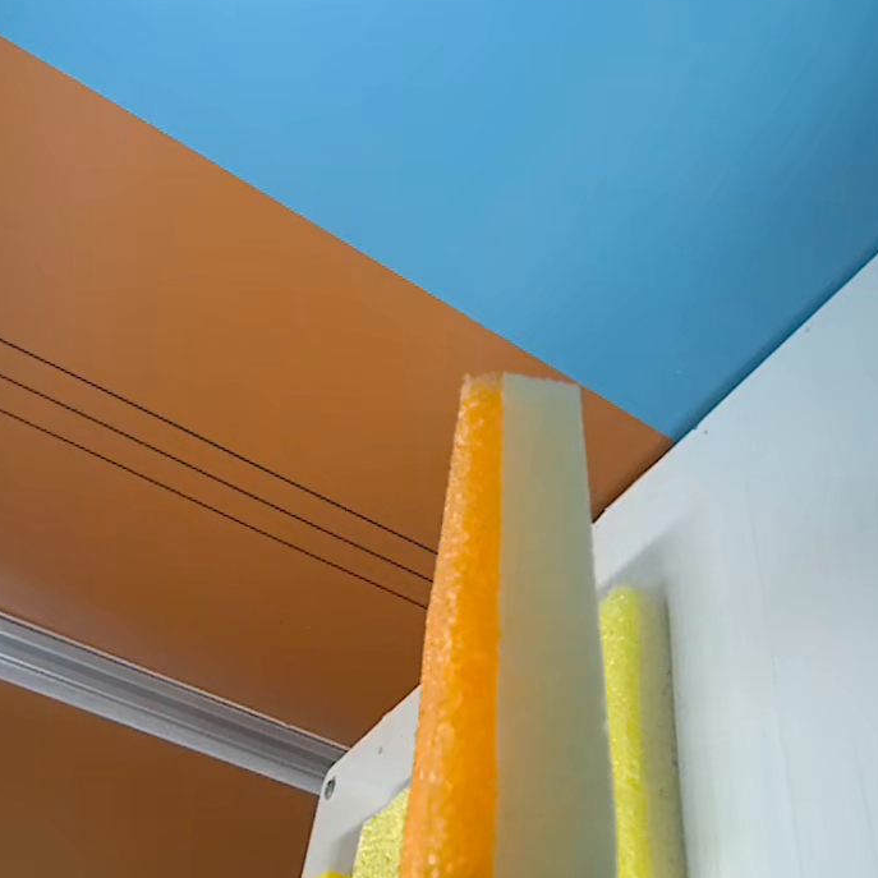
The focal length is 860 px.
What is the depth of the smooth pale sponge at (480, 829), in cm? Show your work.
Physical span ~ 2.4 cm
Edges: (406, 827), (613, 833)
Span in pixels = sqrt((613 - 406)**2 + (833 - 827)**2) = 207 px
Distance from the camera = focal length * physical span / span in pixels = 860 * 2.4 / 207 = 10.0 cm
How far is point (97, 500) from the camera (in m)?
0.657
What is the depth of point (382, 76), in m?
0.367
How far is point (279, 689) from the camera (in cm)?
86.5
